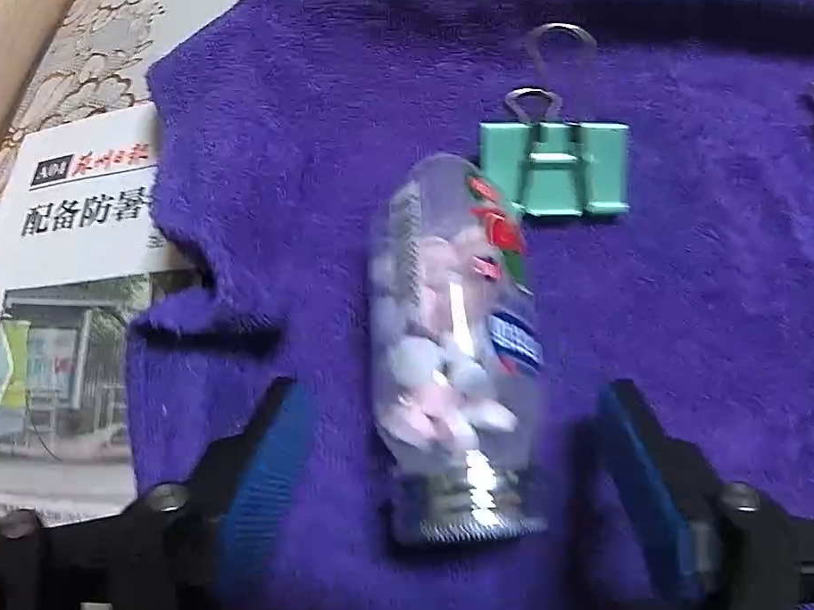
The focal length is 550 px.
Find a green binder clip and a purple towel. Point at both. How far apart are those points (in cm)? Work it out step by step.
Green binder clip: at (549, 165), depth ≈ 15.0 cm
Purple towel: at (807, 322), depth ≈ 14.0 cm
Gap in the image plane ≈ 9.2 cm
Depth gap = 15.0 − 14.0 = 1.0 cm
Total distance = √(gap in the image plane² + depth gap²) = √(9.2² + 1.0²) = 9.3 cm
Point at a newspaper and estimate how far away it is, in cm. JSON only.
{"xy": [78, 258], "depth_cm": 15.3}
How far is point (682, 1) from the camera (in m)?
0.181
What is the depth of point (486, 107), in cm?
17.8
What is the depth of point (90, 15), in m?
0.228
